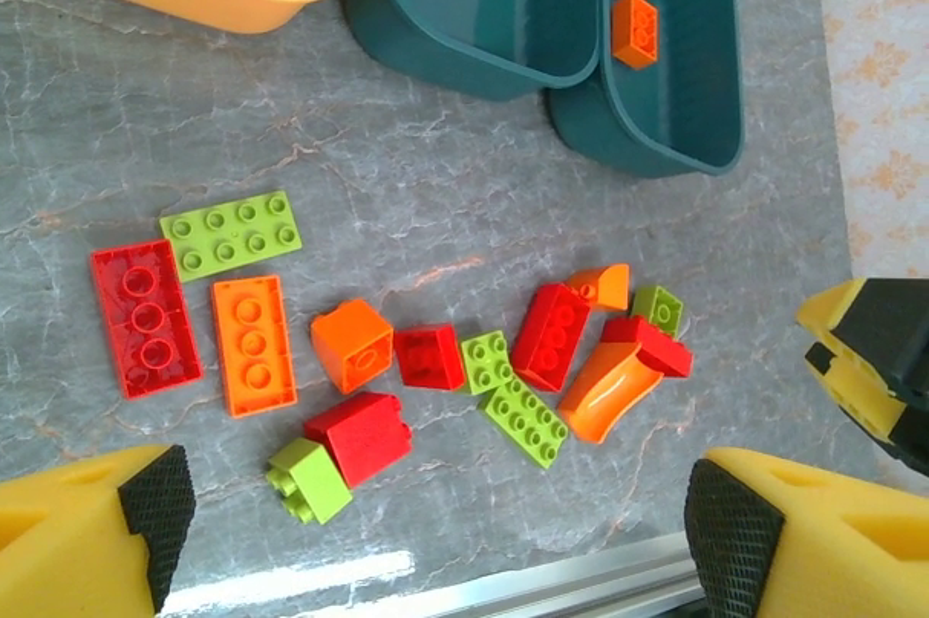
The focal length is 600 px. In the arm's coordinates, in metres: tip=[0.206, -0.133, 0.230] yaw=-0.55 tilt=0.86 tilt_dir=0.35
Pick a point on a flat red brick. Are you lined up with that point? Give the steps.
Flat red brick: pixel (144, 318)
Where the gripper would land, going straight down: (161, 404)
Error right in the image ≈ -0.011 m
Error up in the image ≈ 0.038 m
Image right, in the arm's axes = (cos(yaw), sin(yaw)) = (cos(-0.55), sin(-0.55)) = (0.853, -0.523)
Image up, in the arm's axes = (-sin(yaw), cos(yaw)) = (0.523, 0.853)
Move = error right · image right + error up · image up = -0.011 · (0.853, -0.523) + 0.038 · (0.523, 0.853) = (0.010, 0.038) m
Target = tip + move = (0.206, -0.133) + (0.010, 0.038) = (0.216, -0.095) m
Length of the move = √(0.010² + 0.038²) = 0.039 m
Lined up (within 0.02 m)? 0.039 ≥ 0.02, so no
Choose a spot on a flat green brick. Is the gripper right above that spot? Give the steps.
Flat green brick: pixel (233, 233)
Where the gripper would land, going straight down: (161, 404)
Error right in the image ≈ 0.026 m
Error up in the image ≈ 0.080 m
Image right, in the arm's axes = (cos(yaw), sin(yaw)) = (cos(-0.55), sin(-0.55)) = (0.853, -0.523)
Image up, in the arm's axes = (-sin(yaw), cos(yaw)) = (0.523, 0.853)
Move = error right · image right + error up · image up = 0.026 · (0.853, -0.523) + 0.080 · (0.523, 0.853) = (0.064, 0.055) m
Target = tip + move = (0.206, -0.133) + (0.064, 0.055) = (0.270, -0.078) m
Length of the move = √(0.064² + 0.055²) = 0.084 m
Lined up (within 0.02 m)? 0.084 ≥ 0.02, so no
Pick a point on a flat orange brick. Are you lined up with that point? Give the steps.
Flat orange brick: pixel (254, 344)
Where the gripper would land, going straight down: (161, 404)
Error right in the image ≈ 0.040 m
Error up in the image ≈ 0.027 m
Image right, in the arm's axes = (cos(yaw), sin(yaw)) = (cos(-0.55), sin(-0.55)) = (0.853, -0.523)
Image up, in the arm's axes = (-sin(yaw), cos(yaw)) = (0.523, 0.853)
Move = error right · image right + error up · image up = 0.040 · (0.853, -0.523) + 0.027 · (0.523, 0.853) = (0.048, 0.002) m
Target = tip + move = (0.206, -0.133) + (0.048, 0.002) = (0.254, -0.131) m
Length of the move = √(0.048² + 0.002²) = 0.048 m
Lined up (within 0.02 m)? 0.048 ≥ 0.02, so no
